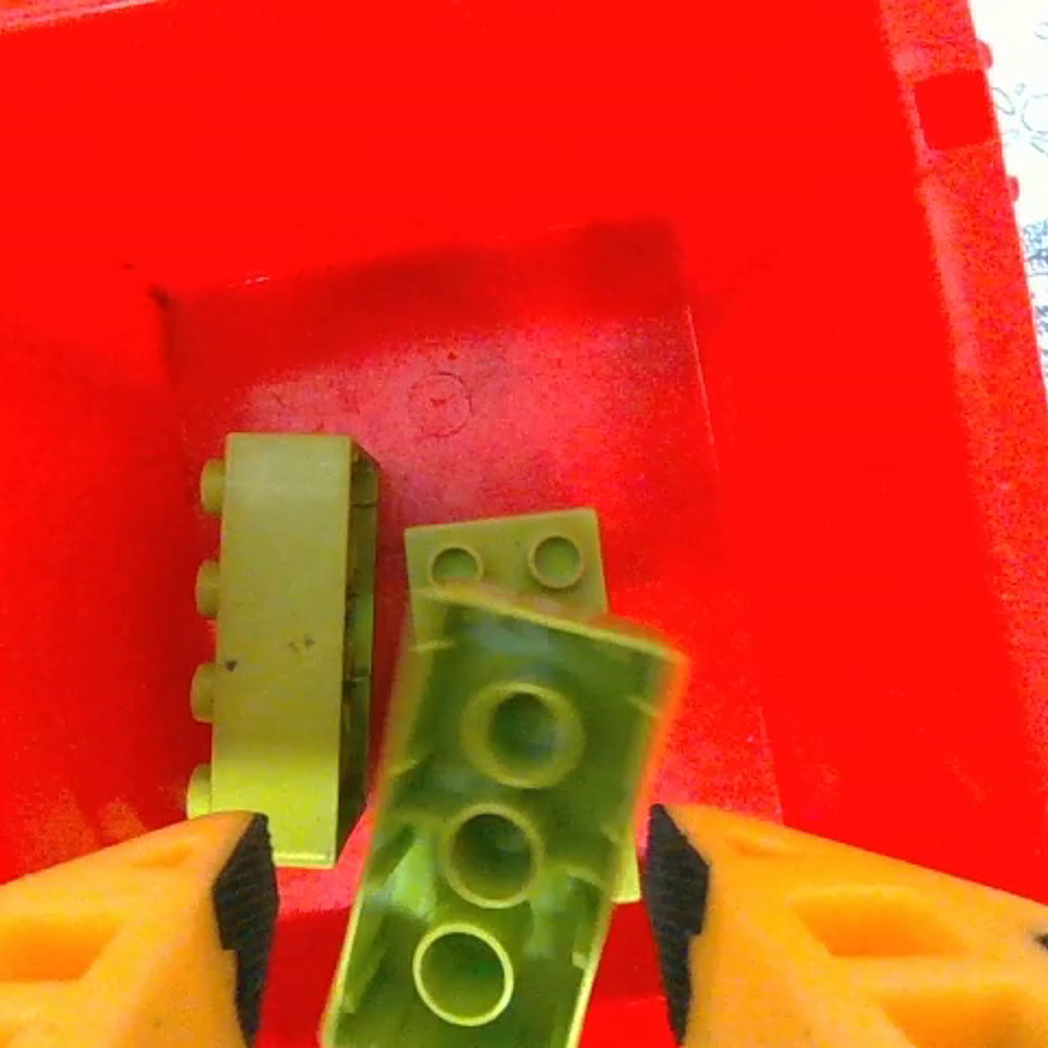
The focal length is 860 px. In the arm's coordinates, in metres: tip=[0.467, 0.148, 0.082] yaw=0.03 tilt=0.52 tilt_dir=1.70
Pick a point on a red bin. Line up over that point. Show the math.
Red bin: at (793, 328)
Going straight down, the gripper lands at: (467, 799)
Offset right in the image ~ 0.046 m
Offset up in the image ~ 0.064 m
Image right, in the arm's axes = (cos(yaw), sin(yaw)) = (cos(0.03), sin(0.03)) = (1.000, 0.030)
Image up, in the arm's axes = (-sin(yaw), cos(yaw)) = (-0.030, 1.000)
Move = offset right * image right + offset up * image up = 0.046 * (1.000, 0.030) + 0.064 * (-0.030, 1.000) = (0.044, 0.065) m
Goal = tip + move = (0.467, 0.148) + (0.044, 0.065) = (0.511, 0.213) m
Length of the move = sqrt(0.044**2 + 0.065**2) = 0.078 m
Lined up already (within 0.02 m)? 0.078 >= 0.02, so no
